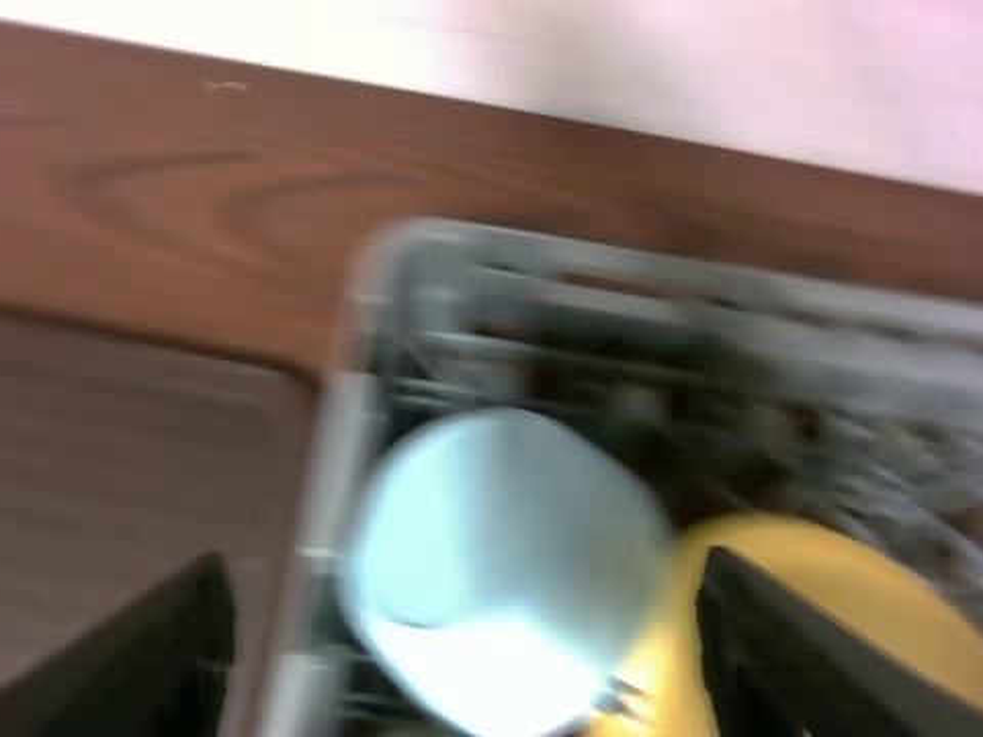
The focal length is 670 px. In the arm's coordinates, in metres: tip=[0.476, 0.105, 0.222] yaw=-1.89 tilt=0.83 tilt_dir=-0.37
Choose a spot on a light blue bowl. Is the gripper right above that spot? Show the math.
Light blue bowl: at (500, 564)
Spot straight below the gripper: (434, 628)
Error right in the picture ≈ 0.020 m
Error up in the picture ≈ 0.018 m
Picture right, in the arm's axes = (cos(yaw), sin(yaw)) = (cos(-1.89), sin(-1.89)) = (-0.314, -0.949)
Picture up, in the arm's axes = (-sin(yaw), cos(yaw)) = (0.949, -0.314)
Move = error right · picture right + error up · picture up = 0.020 · (-0.314, -0.949) + 0.018 · (0.949, -0.314) = (0.011, -0.025) m
Goal = tip + move = (0.476, 0.105) + (0.011, -0.025) = (0.487, 0.080) m
Length of the move = √(0.011² + (-0.025)²) = 0.027 m
Lined up (within 0.02 m)? 0.027 ≥ 0.02, so no
